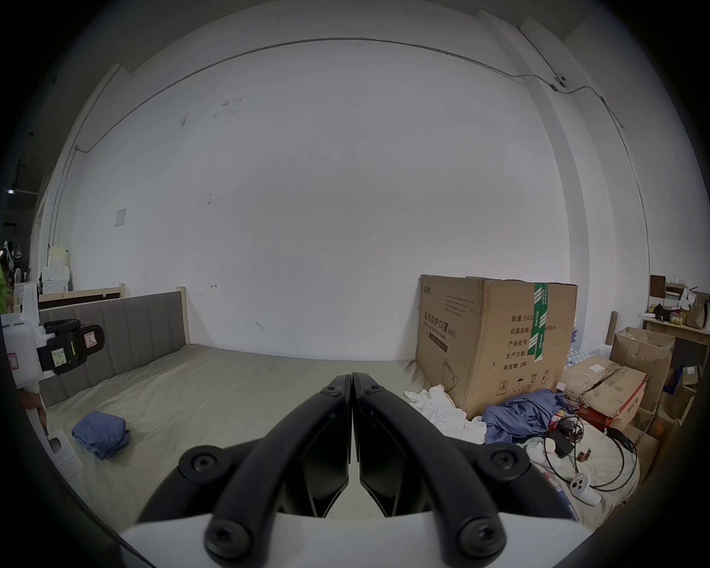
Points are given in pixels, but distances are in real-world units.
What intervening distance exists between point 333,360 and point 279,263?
2.072 ft

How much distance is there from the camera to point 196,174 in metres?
1.09

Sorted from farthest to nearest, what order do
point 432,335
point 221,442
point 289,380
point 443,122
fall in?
point 443,122 → point 432,335 → point 289,380 → point 221,442

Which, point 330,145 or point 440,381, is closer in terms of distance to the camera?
point 440,381

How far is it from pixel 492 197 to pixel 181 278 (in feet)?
7.04

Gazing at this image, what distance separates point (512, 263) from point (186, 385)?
191.1cm

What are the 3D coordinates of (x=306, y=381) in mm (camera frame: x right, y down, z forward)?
(-221, 438, 872)

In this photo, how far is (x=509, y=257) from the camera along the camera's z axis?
1126 mm

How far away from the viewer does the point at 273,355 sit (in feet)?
3.72

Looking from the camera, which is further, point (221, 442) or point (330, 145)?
point (330, 145)

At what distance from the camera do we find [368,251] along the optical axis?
1.13 meters

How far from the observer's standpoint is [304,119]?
1078mm

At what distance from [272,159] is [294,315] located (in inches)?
37.96

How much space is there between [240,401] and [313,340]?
568 millimetres

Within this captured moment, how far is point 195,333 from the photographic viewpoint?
3.769ft

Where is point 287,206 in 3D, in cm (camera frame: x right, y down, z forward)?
(-38.8, -45.0, 111.5)

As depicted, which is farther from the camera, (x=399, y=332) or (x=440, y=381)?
(x=399, y=332)

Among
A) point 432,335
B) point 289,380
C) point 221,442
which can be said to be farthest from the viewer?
point 432,335

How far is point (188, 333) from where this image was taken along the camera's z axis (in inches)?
44.92

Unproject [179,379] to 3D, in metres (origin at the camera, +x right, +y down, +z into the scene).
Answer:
(-0.788, 0.427, 0.664)

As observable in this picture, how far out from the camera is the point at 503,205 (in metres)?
1.10

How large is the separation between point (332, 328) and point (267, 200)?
0.84 m

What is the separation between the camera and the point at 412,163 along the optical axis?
1096mm
